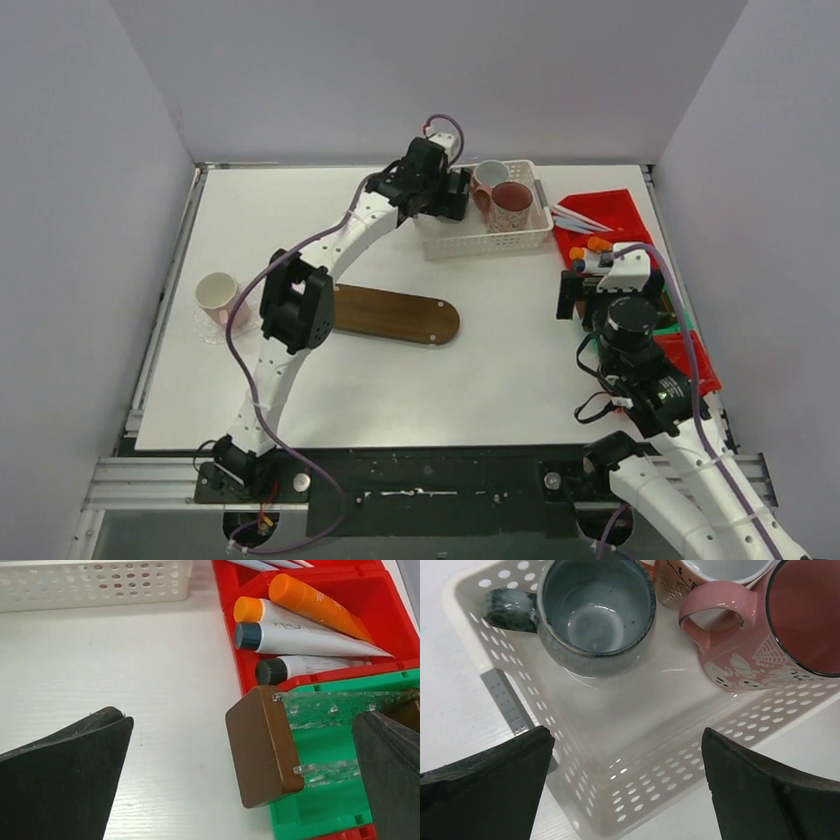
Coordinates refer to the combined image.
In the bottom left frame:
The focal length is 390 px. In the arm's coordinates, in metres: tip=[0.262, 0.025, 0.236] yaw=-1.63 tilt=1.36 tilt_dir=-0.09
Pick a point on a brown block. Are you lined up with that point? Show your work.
Brown block: pixel (260, 749)
Going straight down, the gripper lands at: (206, 807)
Error right in the picture ≈ 0.032 m
Error up in the picture ≈ 0.025 m
Picture right, in the arm's axes = (cos(yaw), sin(yaw)) = (cos(-1.63), sin(-1.63)) = (-0.059, -0.998)
Picture up, in the arm's axes = (-sin(yaw), cos(yaw)) = (0.998, -0.059)
Move = error right × picture right + error up × picture up = 0.032 × (-0.059, -0.998) + 0.025 × (0.998, -0.059) = (0.023, -0.033) m
Goal = tip + move = (0.262, 0.025) + (0.023, -0.033) = (0.285, -0.008) m
Distance to move = √(0.023² + (-0.033)²) = 0.040 m
Lined up (within 0.02 m)? 0.040 ≥ 0.02, so no
